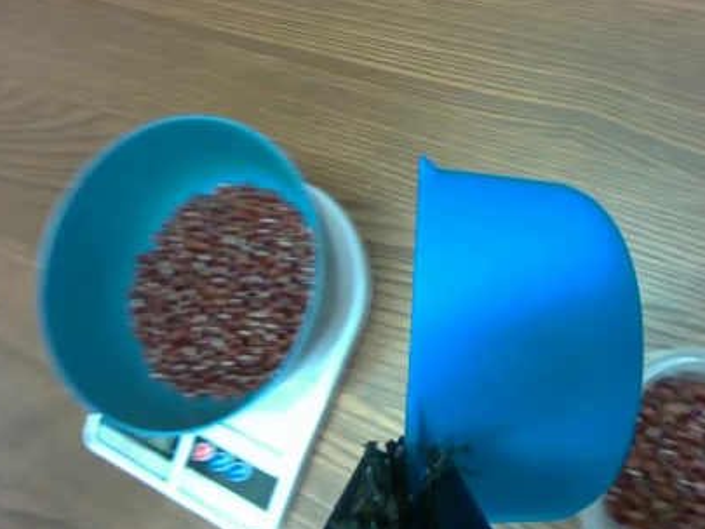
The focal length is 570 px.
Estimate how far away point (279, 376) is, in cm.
26.8
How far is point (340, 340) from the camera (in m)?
0.349
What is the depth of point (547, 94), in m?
0.371
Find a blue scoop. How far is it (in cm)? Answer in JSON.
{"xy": [524, 383], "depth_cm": 10.0}
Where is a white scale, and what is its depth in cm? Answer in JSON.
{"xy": [223, 468], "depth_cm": 35.8}
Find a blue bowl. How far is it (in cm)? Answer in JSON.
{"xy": [188, 154], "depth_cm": 33.0}
